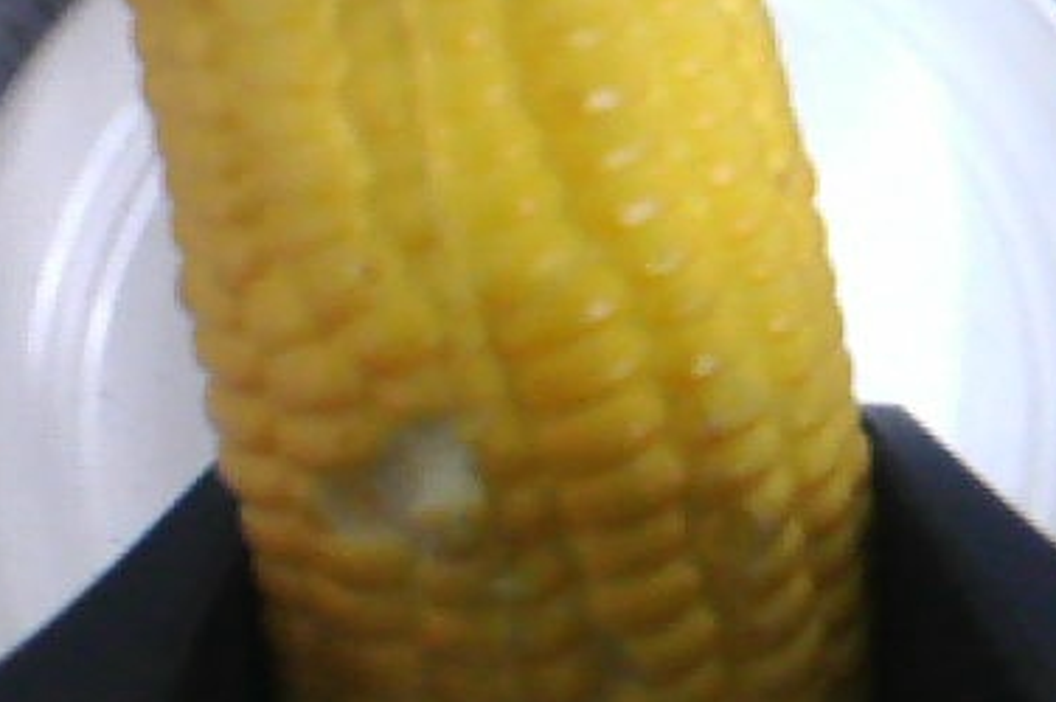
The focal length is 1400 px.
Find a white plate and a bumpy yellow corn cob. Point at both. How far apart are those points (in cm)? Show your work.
White plate: pixel (1015, 254), depth ~ 23.1 cm
Bumpy yellow corn cob: pixel (509, 282), depth ~ 8.7 cm
Offset across the image ~ 7.8 cm
Depth offset = 23.1 - 8.7 = 14.4 cm
Distance = sqrt(offset across the image**2 + depth offset**2) = sqrt(7.8**2 + 14.4**2) = 16.4 cm
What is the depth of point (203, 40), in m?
0.089
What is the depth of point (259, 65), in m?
0.087
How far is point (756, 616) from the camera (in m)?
0.095
